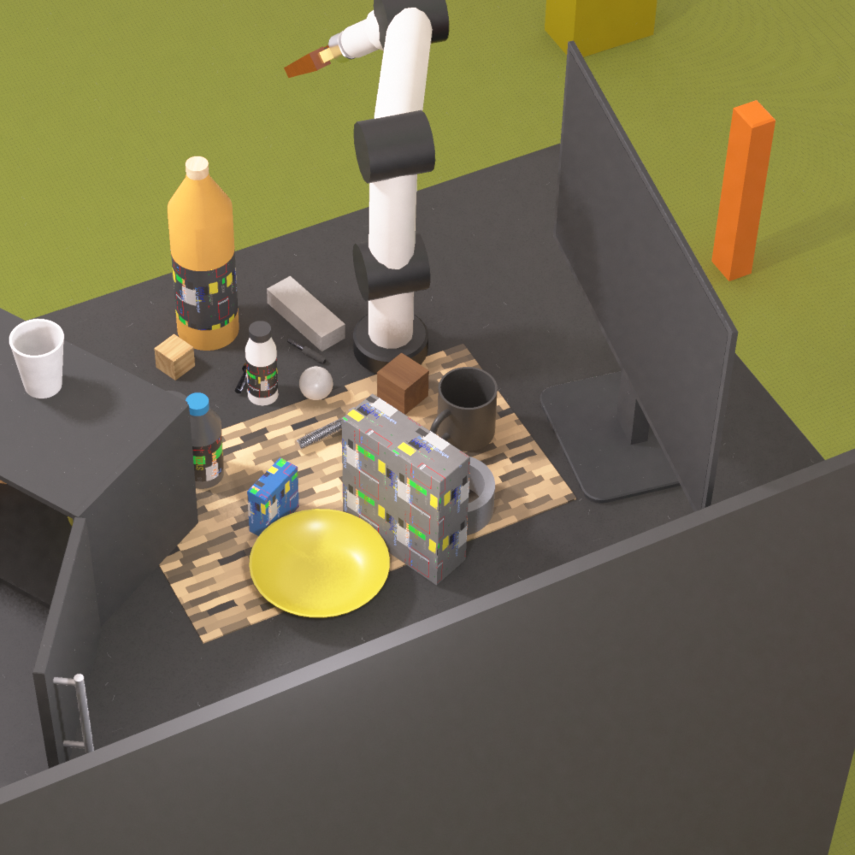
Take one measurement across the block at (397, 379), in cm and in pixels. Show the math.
Physical size: about 7.4 cm
Edge pixels: (381, 369), (425, 397)
Size in pixels = sqrt((425 - 381)^2 + (397 - 369)^2) = 52 px
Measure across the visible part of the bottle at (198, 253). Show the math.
Physical size: about 8.7 cm
Edge pixels: (171, 255), (234, 251)
Size in pixels = sqrt((234 - 171)^2 + (255 - 251)^2) = 63 px
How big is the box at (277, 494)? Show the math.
Physical size: about 9.3 cm
Edge pixels: (249, 524), (298, 473)
Size in pixels = sqrt((298 - 249)^2 + (524 - 473)^2) = 71 px
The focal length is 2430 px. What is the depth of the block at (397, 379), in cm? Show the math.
Distance = focal length * physical size / size in pixels = 2430 * 7.4 / 52 = 345.8 cm
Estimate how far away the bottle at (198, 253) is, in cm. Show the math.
Distance = focal length * physical size / size in pixels = 2430 * 8.7 / 63 = 335.6 cm
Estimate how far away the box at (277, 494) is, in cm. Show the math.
Distance = focal length * physical size / size in pixels = 2430 * 9.3 / 71 = 318.3 cm
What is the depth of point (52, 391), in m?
3.06
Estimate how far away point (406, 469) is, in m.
3.05
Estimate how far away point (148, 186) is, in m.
4.99
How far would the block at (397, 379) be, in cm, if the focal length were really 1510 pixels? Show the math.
Distance = focal length * physical size / size in pixels = 1510 * 7.4 / 52 = 214.9 cm
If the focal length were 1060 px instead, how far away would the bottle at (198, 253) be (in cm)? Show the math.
Distance = focal length * physical size / size in pixels = 1060 * 8.7 / 63 = 146.4 cm
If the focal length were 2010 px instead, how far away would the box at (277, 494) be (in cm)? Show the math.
Distance = focal length * physical size / size in pixels = 2010 * 9.3 / 71 = 263.3 cm
